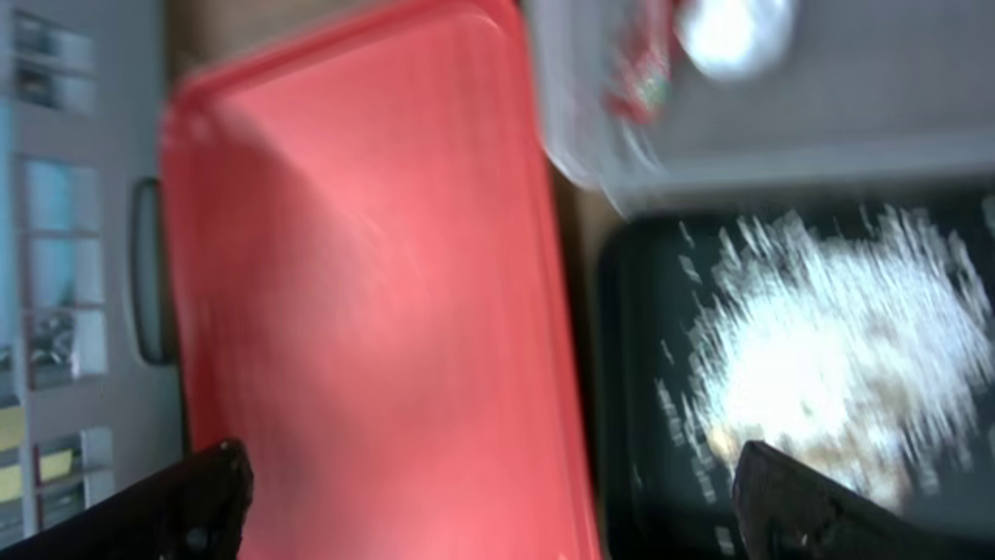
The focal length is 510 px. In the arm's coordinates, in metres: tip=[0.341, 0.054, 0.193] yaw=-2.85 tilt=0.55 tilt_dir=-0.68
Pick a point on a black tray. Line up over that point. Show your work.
Black tray: at (661, 520)
Where the gripper would land: (605, 351)
Gap right in the picture ~ 0.029 m
Gap up in the picture ~ -0.093 m
Picture right, in the arm's axes = (cos(yaw), sin(yaw)) = (cos(-2.85), sin(-2.85)) = (-0.958, -0.287)
Picture up, in the arm's axes = (-sin(yaw), cos(yaw)) = (0.287, -0.958)
Move = gap right * picture right + gap up * picture up = 0.029 * (-0.958, -0.287) + (-0.093) * (0.287, -0.958) = (-0.054, 0.081) m
New position = tip + move = (0.341, 0.054) + (-0.054, 0.081) = (0.287, 0.135) m
Distance to move = sqrt((-0.054)**2 + 0.081**2) = 0.097 m
Lined up to begin with (within 0.02 m)? 0.097 >= 0.02, so no
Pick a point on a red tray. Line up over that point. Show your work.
Red tray: at (370, 308)
Where the gripper would land: (605, 351)
Gap right in the picture ~ -0.156 m
Gap up in the picture ~ 0.019 m
Picture right, in the arm's axes = (cos(yaw), sin(yaw)) = (cos(-2.85), sin(-2.85)) = (-0.958, -0.287)
Picture up, in the arm's axes = (-sin(yaw), cos(yaw)) = (0.287, -0.958)
Move = gap right * picture right + gap up * picture up = -0.156 * (-0.958, -0.287) + 0.019 * (0.287, -0.958) = (0.155, 0.027) m
New position = tip + move = (0.341, 0.054) + (0.155, 0.027) = (0.496, 0.081) m
Distance to move = sqrt(0.155**2 + 0.027**2) = 0.157 m
Lined up to begin with (within 0.02 m)? 0.157 >= 0.02, so no
